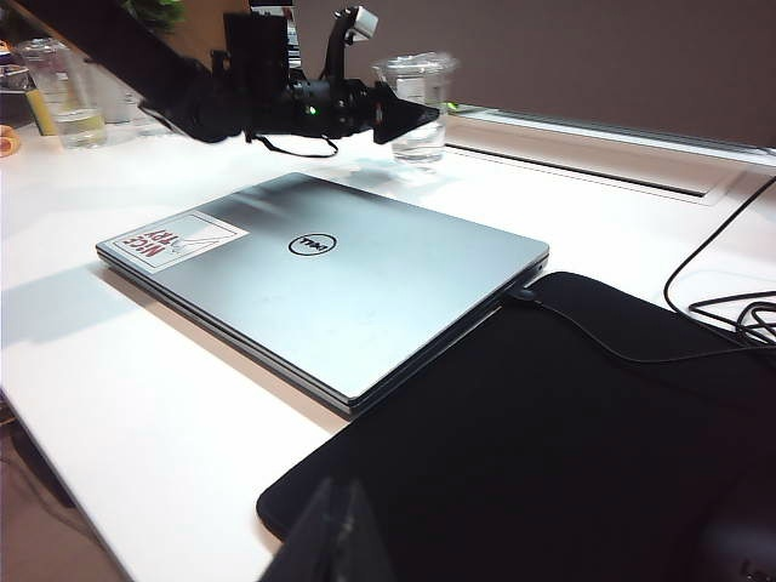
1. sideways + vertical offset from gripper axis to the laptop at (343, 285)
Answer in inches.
1.4 left / 5.1 down
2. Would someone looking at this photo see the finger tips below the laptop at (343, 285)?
yes
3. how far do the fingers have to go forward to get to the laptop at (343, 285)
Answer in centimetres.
28.5
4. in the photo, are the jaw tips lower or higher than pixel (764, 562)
higher
